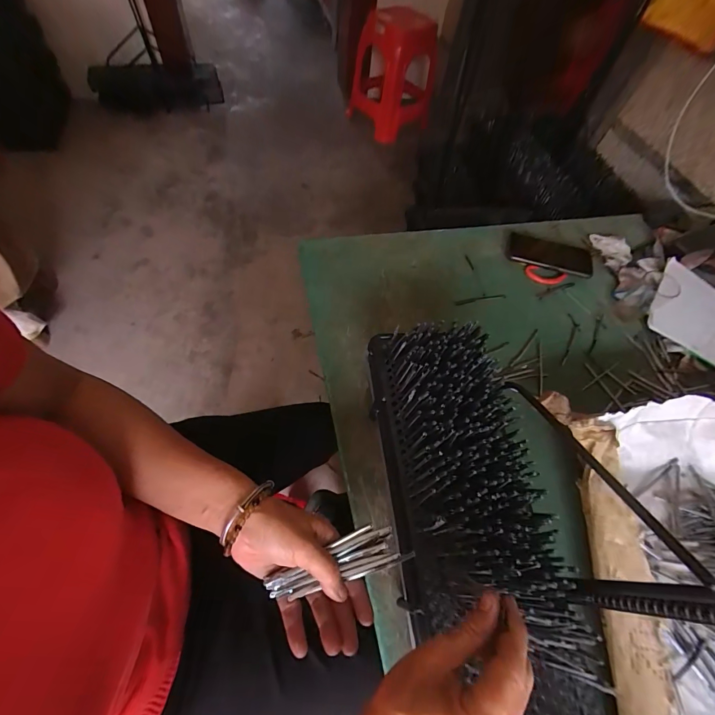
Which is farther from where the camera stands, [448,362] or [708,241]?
[708,241]

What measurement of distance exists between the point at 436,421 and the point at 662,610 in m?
0.210

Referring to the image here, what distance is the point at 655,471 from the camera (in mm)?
489

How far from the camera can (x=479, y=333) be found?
440 millimetres

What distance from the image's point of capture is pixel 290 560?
0.284m

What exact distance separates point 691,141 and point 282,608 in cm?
142.2

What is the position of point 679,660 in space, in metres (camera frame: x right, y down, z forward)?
(0.356, 0.334, 0.380)

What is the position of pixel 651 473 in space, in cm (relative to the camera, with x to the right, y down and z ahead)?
(41.8, 16.5, 48.8)

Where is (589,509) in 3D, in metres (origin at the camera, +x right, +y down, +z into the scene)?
(0.288, 0.190, 0.427)

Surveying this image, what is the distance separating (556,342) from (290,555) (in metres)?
0.539

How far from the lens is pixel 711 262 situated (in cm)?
74.1

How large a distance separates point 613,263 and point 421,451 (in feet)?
2.103

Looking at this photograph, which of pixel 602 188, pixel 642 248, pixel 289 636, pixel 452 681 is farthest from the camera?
pixel 602 188

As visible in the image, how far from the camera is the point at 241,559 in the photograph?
0.976ft

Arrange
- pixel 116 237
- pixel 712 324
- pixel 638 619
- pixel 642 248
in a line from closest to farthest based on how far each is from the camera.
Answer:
pixel 638 619
pixel 712 324
pixel 642 248
pixel 116 237

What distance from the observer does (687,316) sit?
640 mm

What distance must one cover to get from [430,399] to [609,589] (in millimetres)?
216

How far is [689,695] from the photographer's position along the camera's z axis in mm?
367

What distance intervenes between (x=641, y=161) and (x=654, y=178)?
0.221 ft

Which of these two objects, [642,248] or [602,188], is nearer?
[642,248]

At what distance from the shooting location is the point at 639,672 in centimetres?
33.4

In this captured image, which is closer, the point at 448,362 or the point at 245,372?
the point at 448,362

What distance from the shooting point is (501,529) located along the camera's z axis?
312 millimetres
